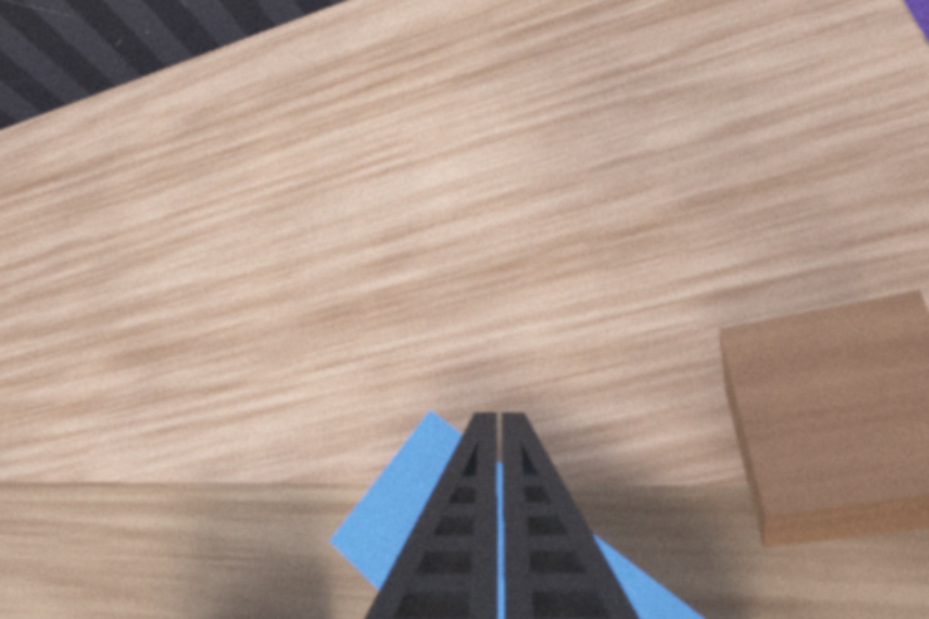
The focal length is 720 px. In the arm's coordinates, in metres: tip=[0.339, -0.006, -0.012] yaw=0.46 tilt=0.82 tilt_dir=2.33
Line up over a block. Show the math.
Block: at (852, 422)
Where the gripper would land if it went straight down: (577, 501)
Offset right in the image ≈ 0.066 m
Offset up in the image ≈ 0.003 m
Image right, in the arm's axes = (cos(yaw), sin(yaw)) = (cos(0.46), sin(0.46)) = (0.896, 0.444)
Image up, in the arm's axes = (-sin(yaw), cos(yaw)) = (-0.444, 0.896)
Move = offset right × image right + offset up × image up = 0.066 × (0.896, 0.444) + 0.003 × (-0.444, 0.896) = (0.058, 0.032) m
Target = tip + move = (0.339, -0.006) + (0.058, 0.032) = (0.397, 0.026) m
Distance to move = √(0.058² + 0.032²) = 0.066 m
Lined up before moving (within 0.02 m)? 0.066 ≥ 0.02, so no
